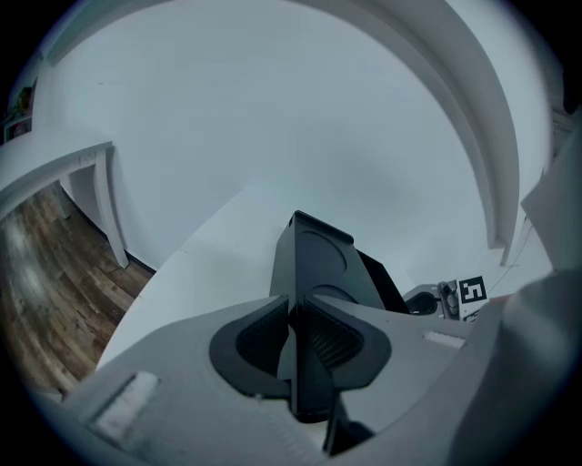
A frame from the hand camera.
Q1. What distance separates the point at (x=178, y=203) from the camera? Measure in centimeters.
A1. Around 36.9 cm.

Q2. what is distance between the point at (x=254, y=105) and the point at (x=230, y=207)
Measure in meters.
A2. 0.244 m

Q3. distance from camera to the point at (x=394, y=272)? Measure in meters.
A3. It's roughly 0.448 m from the lens.

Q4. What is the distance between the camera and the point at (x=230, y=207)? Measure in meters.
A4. Approximately 0.275 m.

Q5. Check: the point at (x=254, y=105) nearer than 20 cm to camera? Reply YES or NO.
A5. NO

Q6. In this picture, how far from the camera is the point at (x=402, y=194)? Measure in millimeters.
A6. I'd say 338 mm.

